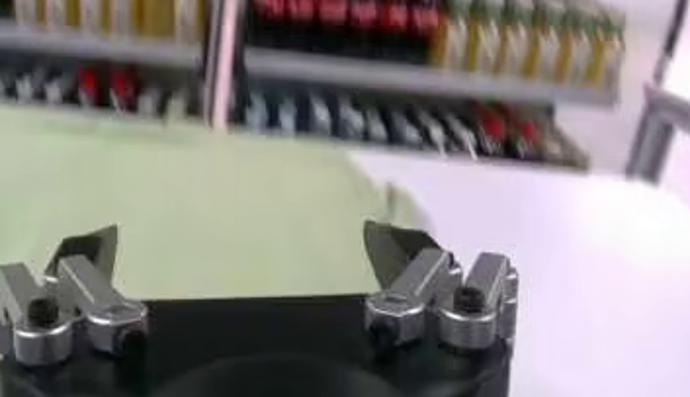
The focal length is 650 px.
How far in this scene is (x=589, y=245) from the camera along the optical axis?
0.461m

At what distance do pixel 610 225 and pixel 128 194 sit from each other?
34.1cm

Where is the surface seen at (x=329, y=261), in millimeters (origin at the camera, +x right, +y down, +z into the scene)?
(-10, 35, 379)

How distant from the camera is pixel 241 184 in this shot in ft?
1.418

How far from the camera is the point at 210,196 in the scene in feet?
1.348

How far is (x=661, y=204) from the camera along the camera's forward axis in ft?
1.819

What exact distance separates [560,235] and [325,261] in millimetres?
179

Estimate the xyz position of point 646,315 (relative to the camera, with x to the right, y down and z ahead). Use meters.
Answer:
(0.169, 0.065, 0.401)

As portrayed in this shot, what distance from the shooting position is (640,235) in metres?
0.493

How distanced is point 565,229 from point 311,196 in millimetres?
178

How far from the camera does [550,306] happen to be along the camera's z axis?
0.385 m

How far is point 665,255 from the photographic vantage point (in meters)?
0.476

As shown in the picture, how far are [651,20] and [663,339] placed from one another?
1412 mm

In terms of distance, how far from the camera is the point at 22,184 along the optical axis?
37.3 cm

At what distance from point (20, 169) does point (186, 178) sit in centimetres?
10.6

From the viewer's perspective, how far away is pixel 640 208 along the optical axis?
54.0 cm

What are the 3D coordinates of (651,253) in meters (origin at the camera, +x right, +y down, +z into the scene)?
(0.205, 0.036, 0.474)
